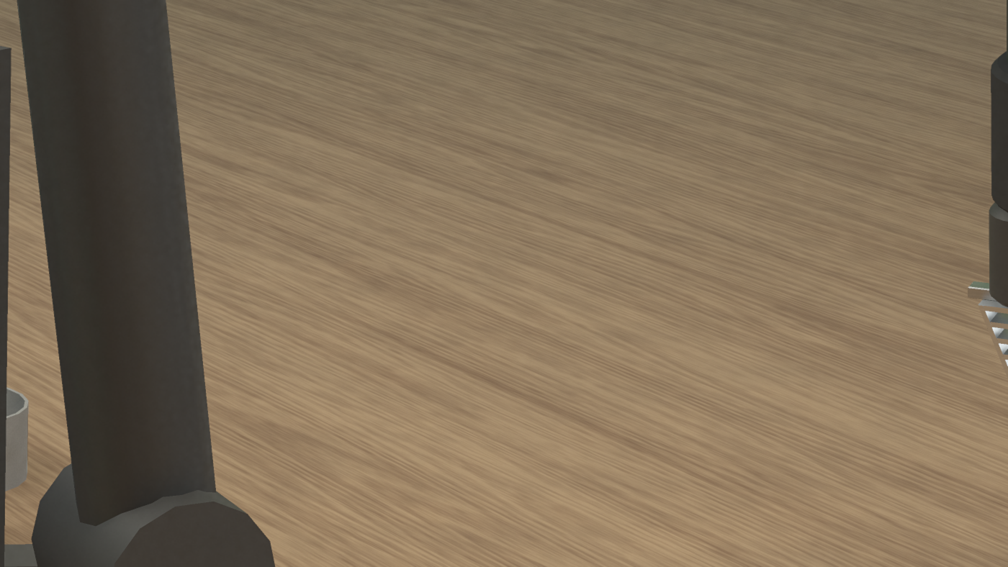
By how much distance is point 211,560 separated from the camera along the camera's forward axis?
124.8 cm

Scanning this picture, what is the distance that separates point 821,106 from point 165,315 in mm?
1850

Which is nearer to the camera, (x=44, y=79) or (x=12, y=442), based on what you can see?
(x=44, y=79)

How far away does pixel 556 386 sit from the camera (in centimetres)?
203.6

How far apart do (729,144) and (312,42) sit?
571mm

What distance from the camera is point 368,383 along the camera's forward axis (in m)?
2.021

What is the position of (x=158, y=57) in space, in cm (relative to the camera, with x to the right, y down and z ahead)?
(-13.4, -8.8, 120.0)

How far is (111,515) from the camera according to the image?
1247 millimetres

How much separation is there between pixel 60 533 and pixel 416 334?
2.884ft

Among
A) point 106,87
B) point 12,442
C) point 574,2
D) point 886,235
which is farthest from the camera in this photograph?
point 574,2

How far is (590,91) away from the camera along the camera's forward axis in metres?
3.023

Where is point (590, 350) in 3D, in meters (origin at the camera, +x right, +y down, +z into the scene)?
(0.059, 0.046, 2.126)

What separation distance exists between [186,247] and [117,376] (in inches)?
2.27

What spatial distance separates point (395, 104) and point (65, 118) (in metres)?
1.717

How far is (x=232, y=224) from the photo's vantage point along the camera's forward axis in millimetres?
2420

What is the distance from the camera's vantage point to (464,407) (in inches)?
77.94

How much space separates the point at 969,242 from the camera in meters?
2.492

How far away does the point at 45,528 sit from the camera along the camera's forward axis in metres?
1.286

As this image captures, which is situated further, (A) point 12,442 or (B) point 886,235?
(B) point 886,235

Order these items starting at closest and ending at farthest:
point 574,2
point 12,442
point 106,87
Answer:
1. point 106,87
2. point 12,442
3. point 574,2

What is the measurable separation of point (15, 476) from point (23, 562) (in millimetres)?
170

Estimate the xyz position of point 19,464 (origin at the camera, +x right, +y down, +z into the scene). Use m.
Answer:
(-0.278, 0.104, 1.781)
